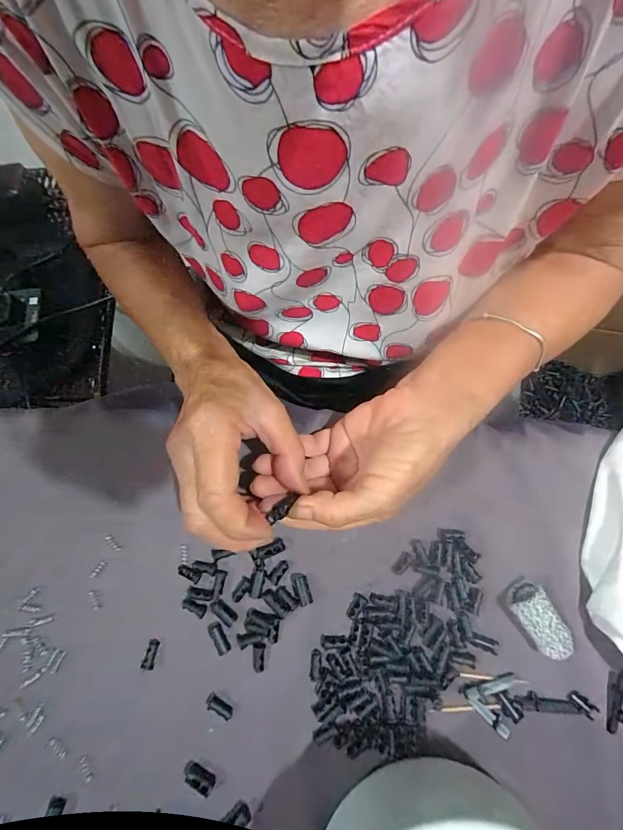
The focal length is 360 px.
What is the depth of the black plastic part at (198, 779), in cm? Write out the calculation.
Opposite edges: (184, 768), (213, 788)
Actual span ≈ 2.2 cm
Apparent span = sqrt((213 - 184)^2 + (788 - 768)^2) = 35 px
Depth = focal length * actual span / apparent span = 360 * 2.2 / 35 = 22.6 cm
